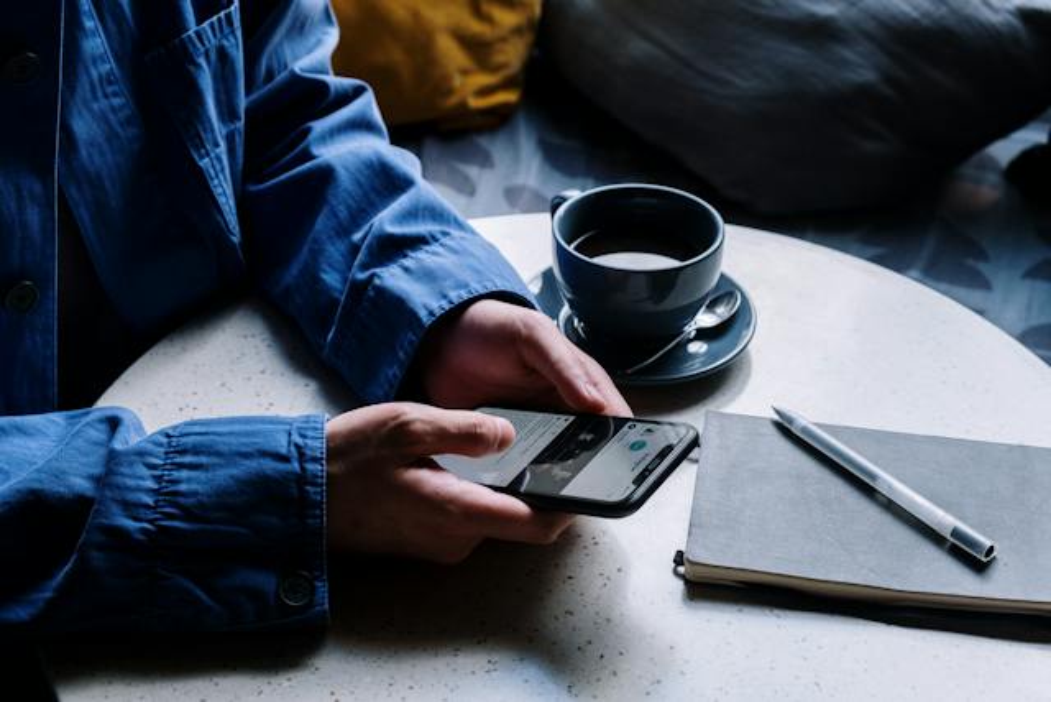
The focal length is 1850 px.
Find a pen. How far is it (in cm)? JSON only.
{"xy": [890, 487], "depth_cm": 96.8}
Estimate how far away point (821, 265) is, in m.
1.189
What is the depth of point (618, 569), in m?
0.960
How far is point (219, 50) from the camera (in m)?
1.134
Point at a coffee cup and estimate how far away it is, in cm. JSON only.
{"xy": [634, 258], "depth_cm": 111.2}
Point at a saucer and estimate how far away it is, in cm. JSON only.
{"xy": [631, 354], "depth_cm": 109.7}
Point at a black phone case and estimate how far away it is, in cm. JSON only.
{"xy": [614, 505], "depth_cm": 93.3}
